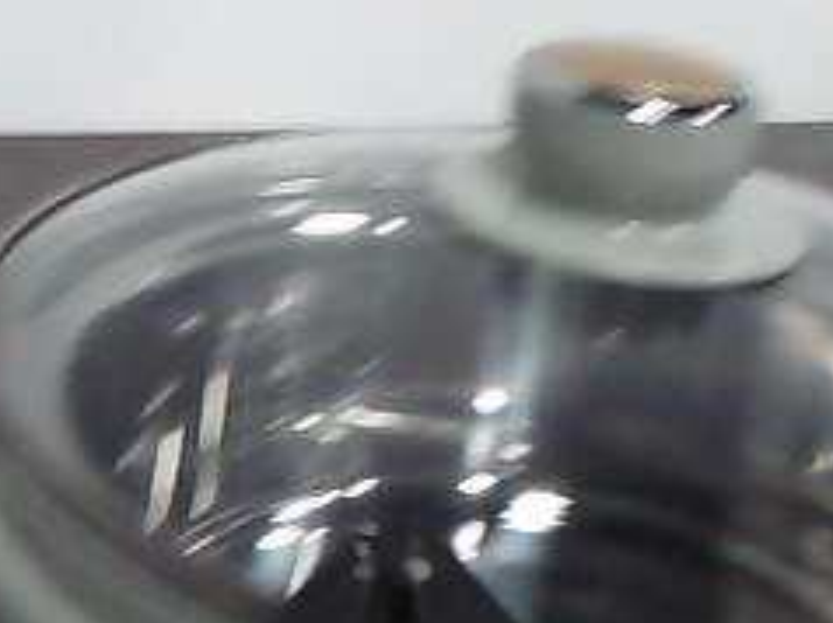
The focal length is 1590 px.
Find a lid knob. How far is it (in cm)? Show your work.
Position in the image: (631, 127)
Endpoints: (516, 129), (757, 129)
Size in pixels = 757 − 516 = 241 px
Real size ≈ 4.3 cm
Distance from the camera = focal length × real size ÷ size in pixels = 1590 × 4.3 ÷ 241 = 28.4 cm
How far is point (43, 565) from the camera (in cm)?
25.1
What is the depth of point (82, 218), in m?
0.331
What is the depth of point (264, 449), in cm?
34.4
